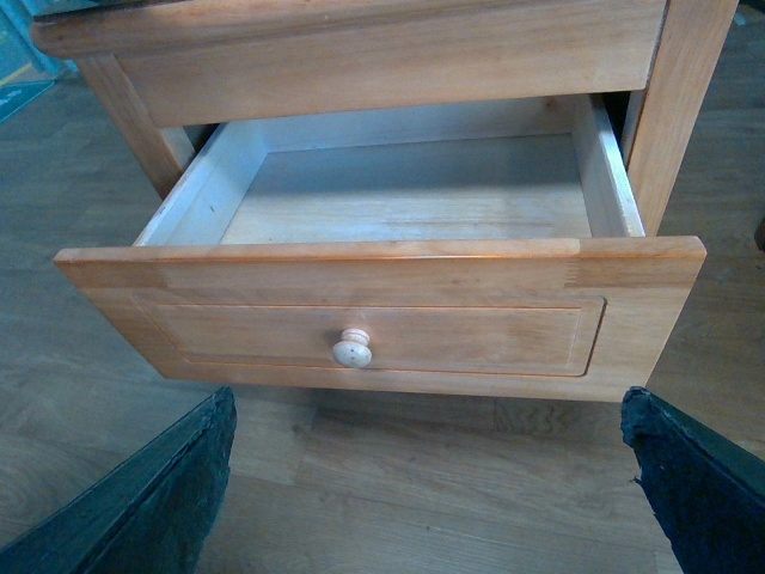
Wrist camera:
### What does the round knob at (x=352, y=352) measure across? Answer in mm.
21mm

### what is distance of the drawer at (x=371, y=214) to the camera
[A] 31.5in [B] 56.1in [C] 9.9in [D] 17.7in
D

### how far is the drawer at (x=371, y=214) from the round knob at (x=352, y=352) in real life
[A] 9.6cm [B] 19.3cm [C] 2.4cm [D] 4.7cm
B

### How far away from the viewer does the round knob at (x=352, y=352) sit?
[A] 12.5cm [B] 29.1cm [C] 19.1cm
B

